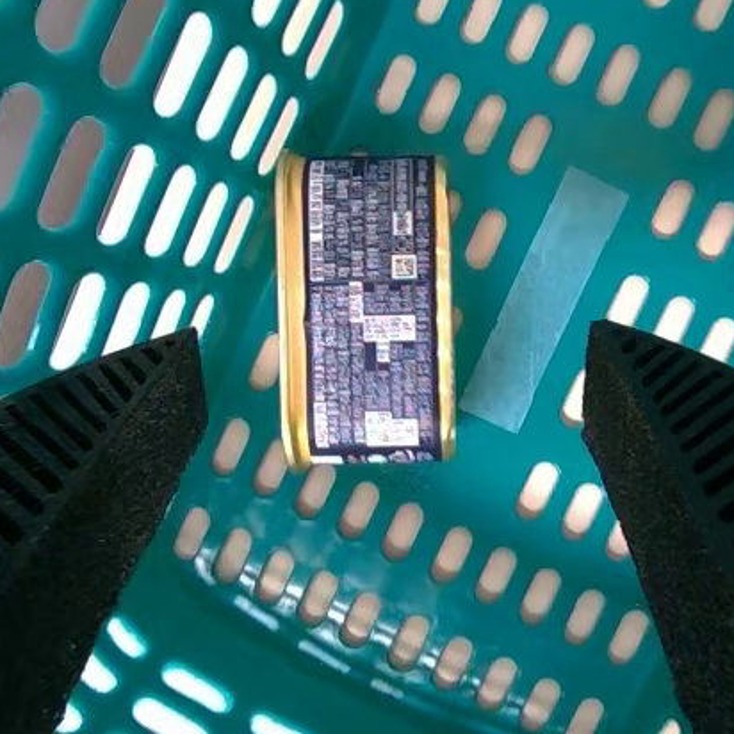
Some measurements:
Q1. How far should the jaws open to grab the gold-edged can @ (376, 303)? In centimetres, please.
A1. 5.1 cm.

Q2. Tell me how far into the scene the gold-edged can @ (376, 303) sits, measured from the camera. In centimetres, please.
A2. 20.4 cm.

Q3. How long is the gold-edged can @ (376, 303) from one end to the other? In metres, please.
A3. 0.092 m.

